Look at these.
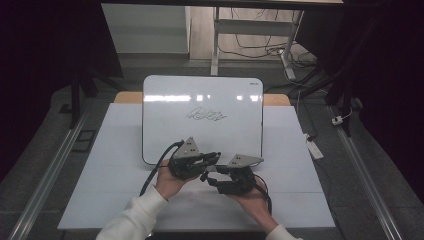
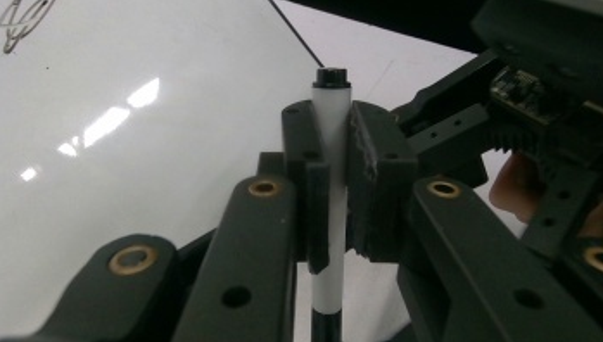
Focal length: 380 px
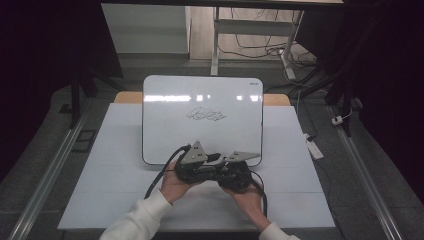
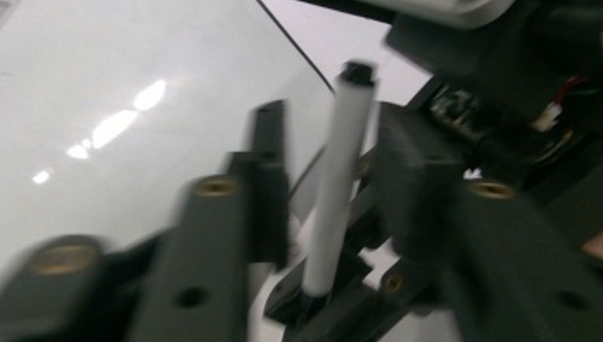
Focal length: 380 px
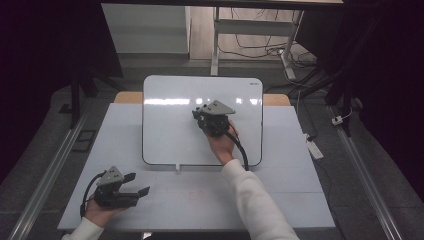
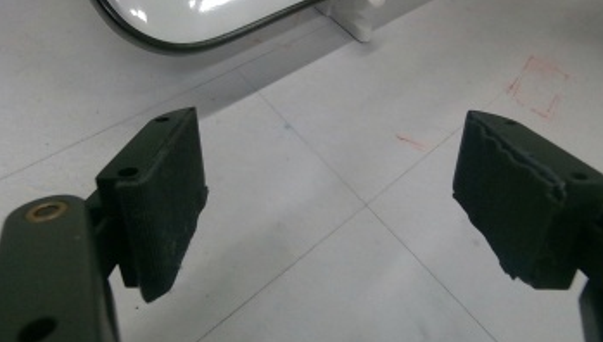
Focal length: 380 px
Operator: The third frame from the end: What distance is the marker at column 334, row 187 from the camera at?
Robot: 10.1 cm.
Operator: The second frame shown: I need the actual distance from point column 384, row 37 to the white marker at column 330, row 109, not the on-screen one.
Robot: 38.1 cm.
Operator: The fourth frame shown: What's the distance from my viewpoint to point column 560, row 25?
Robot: 8.3 cm.
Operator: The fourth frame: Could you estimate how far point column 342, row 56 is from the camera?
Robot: 39.3 cm.
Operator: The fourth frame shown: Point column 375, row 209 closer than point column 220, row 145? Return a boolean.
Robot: True
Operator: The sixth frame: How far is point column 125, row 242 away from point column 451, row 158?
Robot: 14.5 cm.
